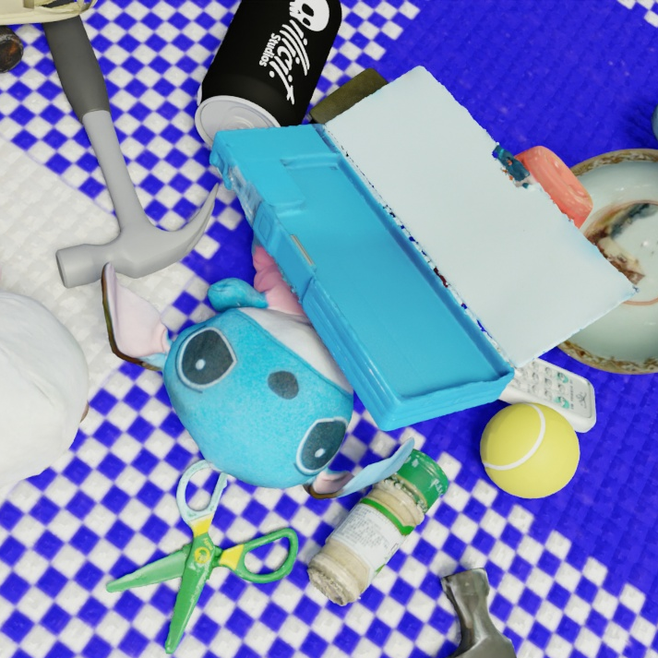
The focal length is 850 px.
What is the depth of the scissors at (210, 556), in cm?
53.8
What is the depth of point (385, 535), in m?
0.530
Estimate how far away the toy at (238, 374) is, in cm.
55.9
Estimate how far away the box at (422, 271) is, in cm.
54.7
